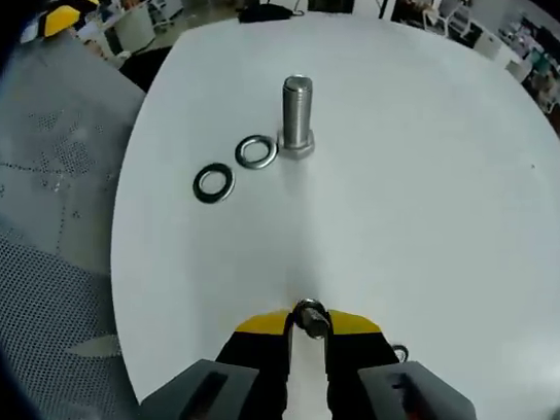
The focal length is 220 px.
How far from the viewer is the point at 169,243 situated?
0.503 ft

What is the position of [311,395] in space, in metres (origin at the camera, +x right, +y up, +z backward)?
(0.018, -0.126, -0.106)

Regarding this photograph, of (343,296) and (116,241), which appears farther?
(116,241)

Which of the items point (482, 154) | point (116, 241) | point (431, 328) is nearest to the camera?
point (431, 328)

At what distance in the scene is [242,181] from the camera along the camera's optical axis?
170 millimetres

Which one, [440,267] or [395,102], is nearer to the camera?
[440,267]

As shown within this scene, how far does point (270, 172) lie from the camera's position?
17.2cm

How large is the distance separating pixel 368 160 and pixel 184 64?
1.006 feet

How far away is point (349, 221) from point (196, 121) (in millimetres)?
177

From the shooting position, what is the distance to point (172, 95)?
0.746ft

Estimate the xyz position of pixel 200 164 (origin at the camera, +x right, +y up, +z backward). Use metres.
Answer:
(-0.070, 0.040, -0.179)

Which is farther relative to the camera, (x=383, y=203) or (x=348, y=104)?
(x=348, y=104)

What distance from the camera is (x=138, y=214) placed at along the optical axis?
16.5 cm

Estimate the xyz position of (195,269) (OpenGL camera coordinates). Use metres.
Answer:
(-0.062, -0.042, -0.145)

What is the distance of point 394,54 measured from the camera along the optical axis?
0.857 feet

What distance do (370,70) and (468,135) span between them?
159 mm

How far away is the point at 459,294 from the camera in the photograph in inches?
4.82

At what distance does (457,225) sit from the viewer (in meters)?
0.145

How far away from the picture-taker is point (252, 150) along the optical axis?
7.10 inches

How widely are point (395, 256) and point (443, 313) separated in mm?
65

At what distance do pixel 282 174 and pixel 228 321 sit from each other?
117mm

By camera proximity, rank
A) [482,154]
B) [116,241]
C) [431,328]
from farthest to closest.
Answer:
[482,154], [116,241], [431,328]

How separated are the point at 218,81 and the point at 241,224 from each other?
190mm
